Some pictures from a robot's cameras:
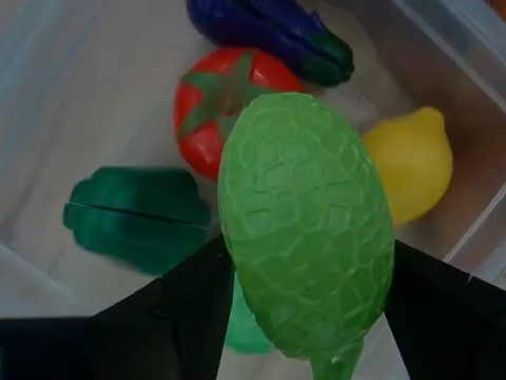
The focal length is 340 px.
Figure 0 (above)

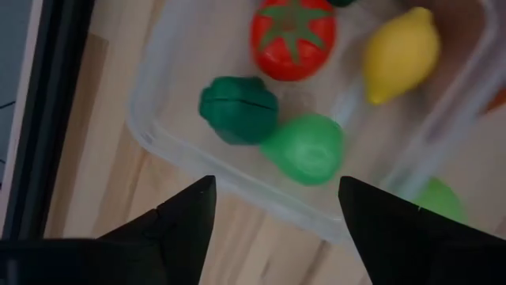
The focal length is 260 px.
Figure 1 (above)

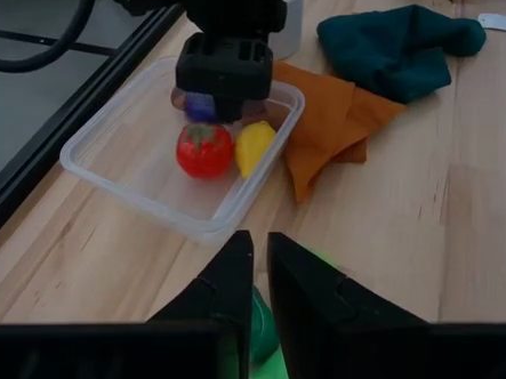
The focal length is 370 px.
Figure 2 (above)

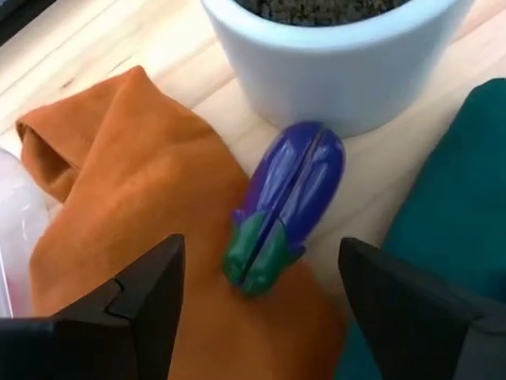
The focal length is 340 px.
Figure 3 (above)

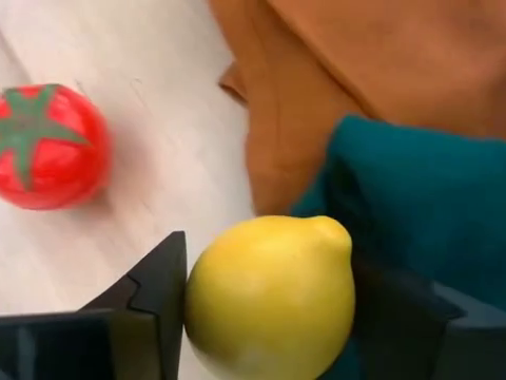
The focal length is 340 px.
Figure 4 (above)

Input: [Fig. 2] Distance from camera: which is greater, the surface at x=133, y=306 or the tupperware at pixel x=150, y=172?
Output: tupperware at pixel x=150, y=172
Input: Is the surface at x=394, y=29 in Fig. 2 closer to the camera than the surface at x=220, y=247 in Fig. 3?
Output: no
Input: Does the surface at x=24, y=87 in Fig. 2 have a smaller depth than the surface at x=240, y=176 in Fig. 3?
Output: no
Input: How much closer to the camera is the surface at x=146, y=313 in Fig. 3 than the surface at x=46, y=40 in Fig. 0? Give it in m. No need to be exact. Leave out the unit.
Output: 0.09
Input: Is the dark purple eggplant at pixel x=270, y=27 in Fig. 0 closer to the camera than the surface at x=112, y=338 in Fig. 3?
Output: no
